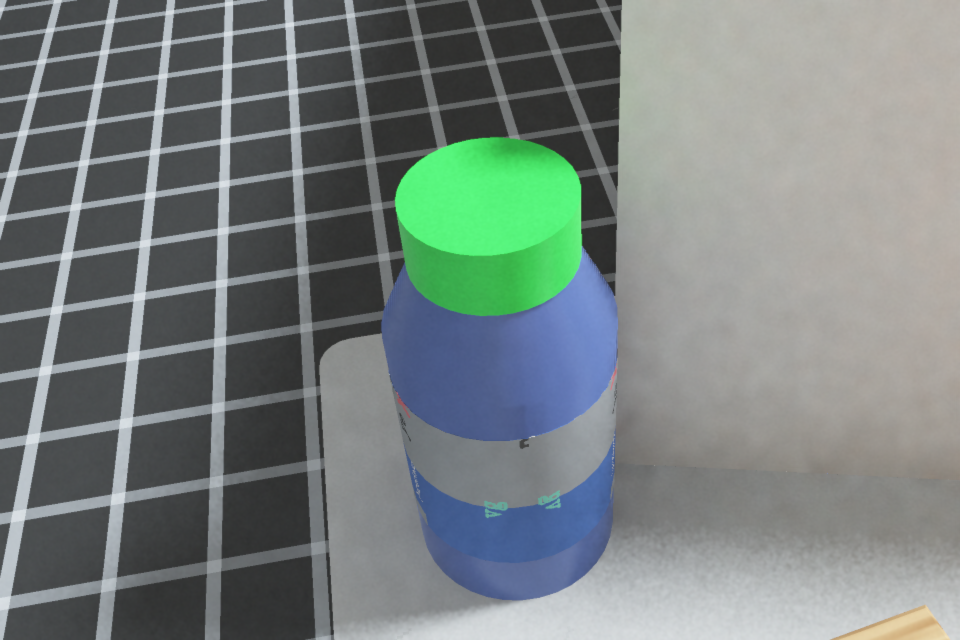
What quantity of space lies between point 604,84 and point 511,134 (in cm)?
4.1

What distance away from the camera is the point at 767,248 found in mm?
190

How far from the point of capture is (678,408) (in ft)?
0.738

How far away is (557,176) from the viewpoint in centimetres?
17.0

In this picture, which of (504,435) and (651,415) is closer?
(504,435)

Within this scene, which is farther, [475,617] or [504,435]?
[475,617]

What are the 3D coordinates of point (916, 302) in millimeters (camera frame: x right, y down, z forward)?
(82, -3, 195)

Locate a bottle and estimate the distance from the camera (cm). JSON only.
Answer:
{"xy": [503, 368], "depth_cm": 17.1}

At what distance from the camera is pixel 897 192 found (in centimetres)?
17.8

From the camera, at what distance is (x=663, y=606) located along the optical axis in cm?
21.6

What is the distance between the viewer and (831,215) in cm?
18.3

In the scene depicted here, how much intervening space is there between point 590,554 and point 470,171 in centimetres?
9.0

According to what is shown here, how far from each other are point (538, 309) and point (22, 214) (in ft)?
0.728

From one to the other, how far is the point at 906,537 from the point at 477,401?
0.108m

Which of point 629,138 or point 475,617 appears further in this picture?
point 475,617

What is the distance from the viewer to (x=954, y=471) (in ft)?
0.753

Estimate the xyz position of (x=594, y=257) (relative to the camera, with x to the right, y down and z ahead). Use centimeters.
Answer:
(3.2, -1.8, 29.3)

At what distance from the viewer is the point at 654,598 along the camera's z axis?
0.712 ft
